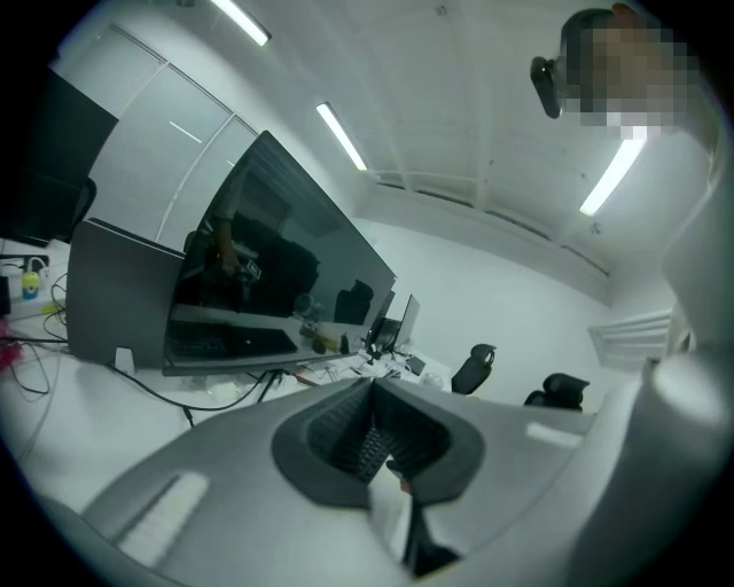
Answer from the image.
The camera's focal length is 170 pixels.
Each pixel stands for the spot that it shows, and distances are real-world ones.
### Let me check the distance from pixel 350,315 to pixel 434,177.
approximately 3536 mm

### How far back from the lens is pixel 350,315?
approximately 534 mm

### I'm trying to figure out if pixel 360,311 or pixel 286,282 is closer to the camera. Which?
pixel 286,282

